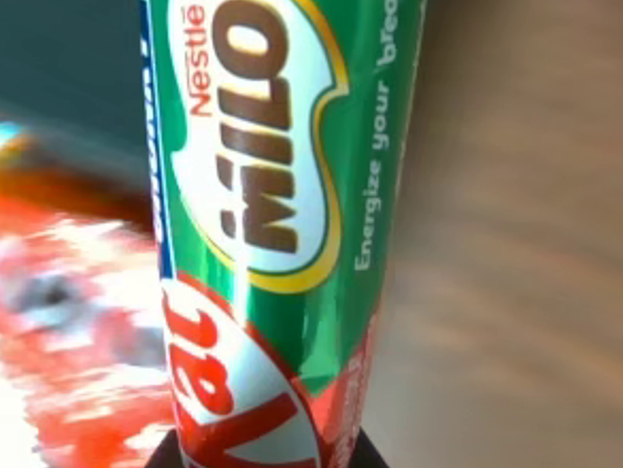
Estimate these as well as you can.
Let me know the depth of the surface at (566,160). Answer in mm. 222 mm or so.
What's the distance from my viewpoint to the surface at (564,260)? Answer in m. The depth is 0.232 m.
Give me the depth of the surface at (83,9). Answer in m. Maybe 0.163 m.
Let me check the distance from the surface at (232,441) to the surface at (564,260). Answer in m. Roughly 0.186 m in a straight line.
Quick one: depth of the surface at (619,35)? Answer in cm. Close to 20.9 cm.
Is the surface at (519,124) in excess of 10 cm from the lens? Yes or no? yes
